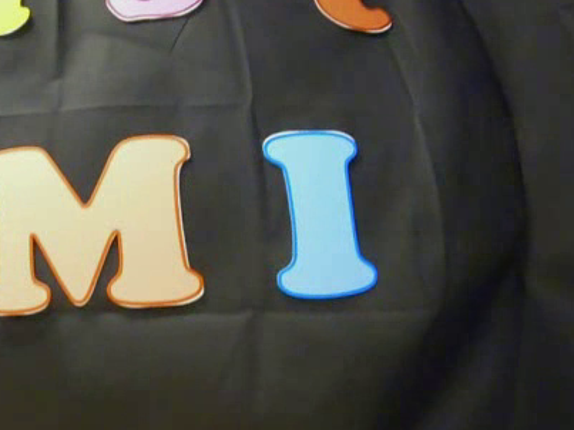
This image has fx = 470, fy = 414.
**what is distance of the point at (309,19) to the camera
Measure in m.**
0.807 meters.

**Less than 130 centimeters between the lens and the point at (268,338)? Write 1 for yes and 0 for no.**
1

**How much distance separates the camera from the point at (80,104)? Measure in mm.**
687 millimeters.

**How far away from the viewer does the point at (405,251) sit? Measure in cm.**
75.3 centimeters.

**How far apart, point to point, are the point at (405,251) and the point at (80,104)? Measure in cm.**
57.0 centimeters.

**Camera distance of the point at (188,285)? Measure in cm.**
67.5 centimeters.

